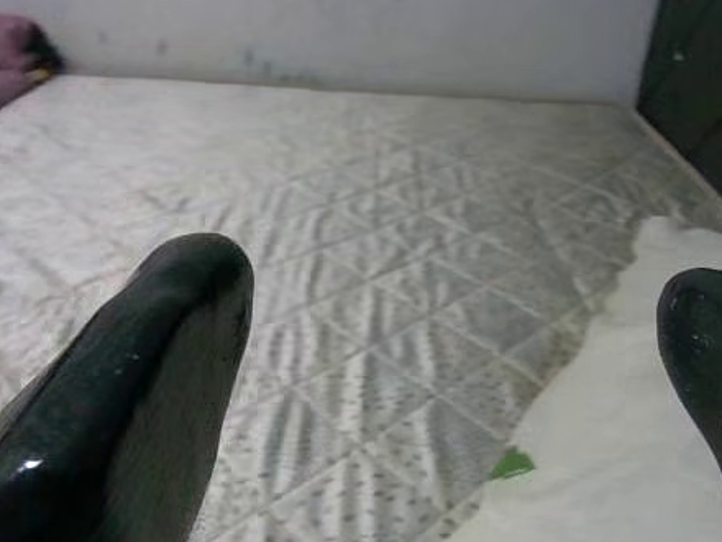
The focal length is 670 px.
The camera depth at the surface at (66, 296) is 77 cm.
Relative to the camera, the small green scrap near (512, 463) sits at a depth of 45 cm.
Measured from the camera, the surface at (432, 380) is 67 cm away.
The depth of the surface at (27, 158) is 107 cm.
